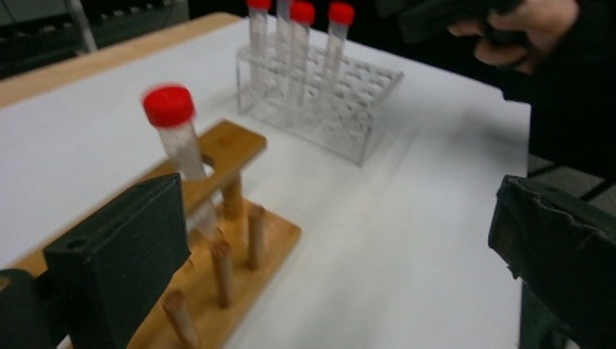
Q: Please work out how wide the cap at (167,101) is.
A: 19 mm
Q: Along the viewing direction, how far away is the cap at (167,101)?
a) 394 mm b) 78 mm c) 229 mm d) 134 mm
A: d
